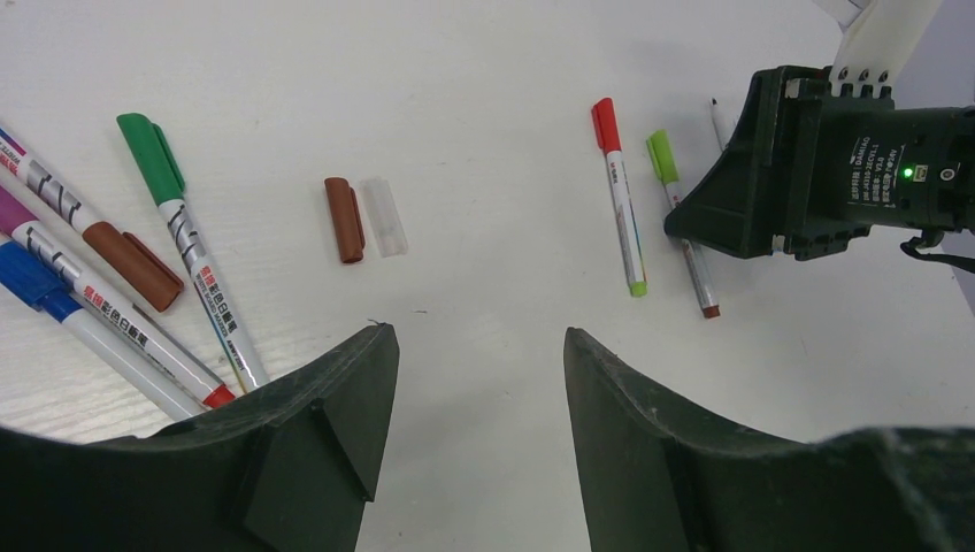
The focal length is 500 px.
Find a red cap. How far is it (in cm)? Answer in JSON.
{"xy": [604, 114], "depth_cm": 34.2}
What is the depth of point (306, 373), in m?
0.102
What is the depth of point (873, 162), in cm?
23.0
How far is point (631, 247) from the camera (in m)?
0.322
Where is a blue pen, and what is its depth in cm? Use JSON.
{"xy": [31, 282], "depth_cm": 17.9}
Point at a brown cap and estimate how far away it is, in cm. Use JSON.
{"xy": [130, 258], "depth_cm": 19.5}
